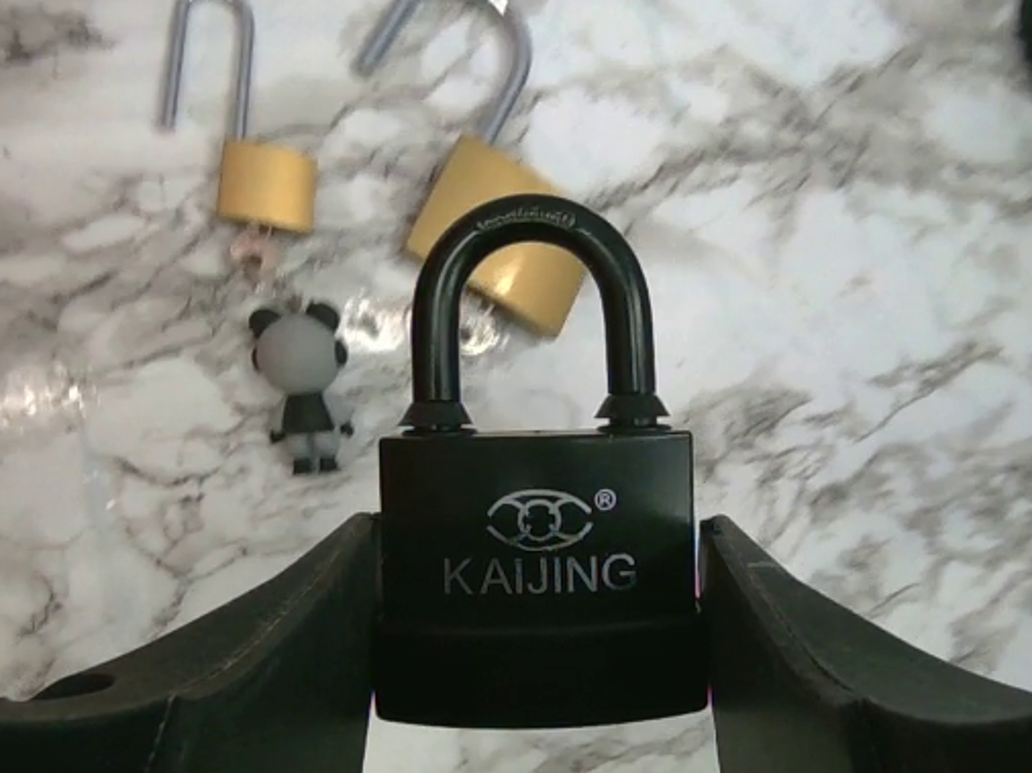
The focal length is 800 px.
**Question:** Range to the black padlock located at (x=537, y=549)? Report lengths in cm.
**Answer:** 12.9cm

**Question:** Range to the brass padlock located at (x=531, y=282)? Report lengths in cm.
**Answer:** 29.9cm

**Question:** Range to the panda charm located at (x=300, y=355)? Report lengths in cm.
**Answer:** 25.6cm

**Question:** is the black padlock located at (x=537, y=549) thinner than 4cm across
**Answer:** No

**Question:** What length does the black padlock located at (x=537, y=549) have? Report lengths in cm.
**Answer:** 8.8cm

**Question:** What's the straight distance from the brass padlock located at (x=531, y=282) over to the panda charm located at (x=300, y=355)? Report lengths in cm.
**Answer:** 8.9cm

